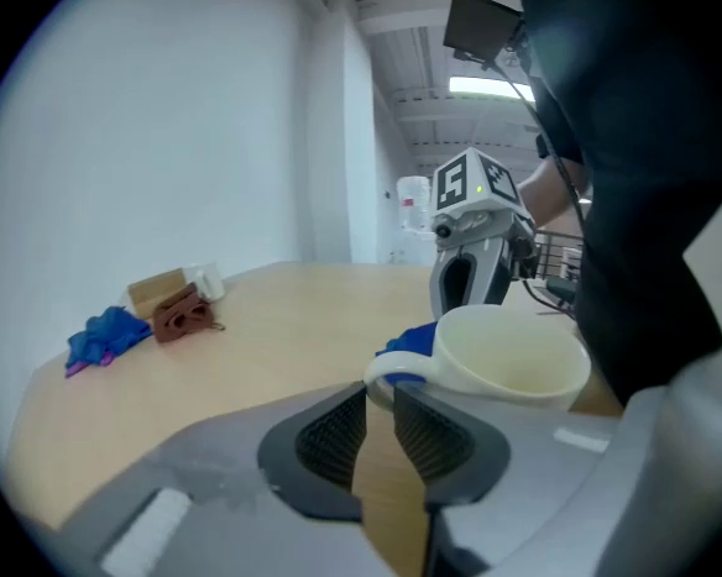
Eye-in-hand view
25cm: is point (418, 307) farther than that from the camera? yes
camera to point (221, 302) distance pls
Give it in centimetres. 39.2
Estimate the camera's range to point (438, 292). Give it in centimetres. 19.5
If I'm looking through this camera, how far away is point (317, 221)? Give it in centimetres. 104.0
